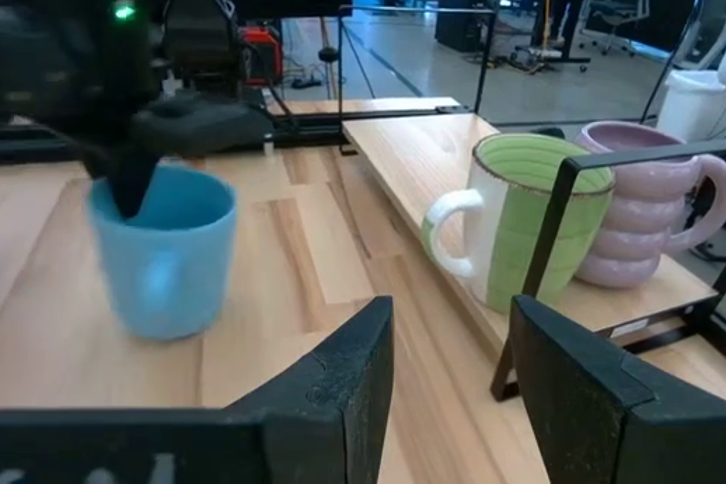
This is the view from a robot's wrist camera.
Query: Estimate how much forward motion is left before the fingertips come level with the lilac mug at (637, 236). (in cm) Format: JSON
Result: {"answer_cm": 19.8}
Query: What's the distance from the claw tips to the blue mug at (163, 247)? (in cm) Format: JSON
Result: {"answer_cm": 22.7}
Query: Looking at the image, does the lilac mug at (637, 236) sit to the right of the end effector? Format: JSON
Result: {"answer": true}
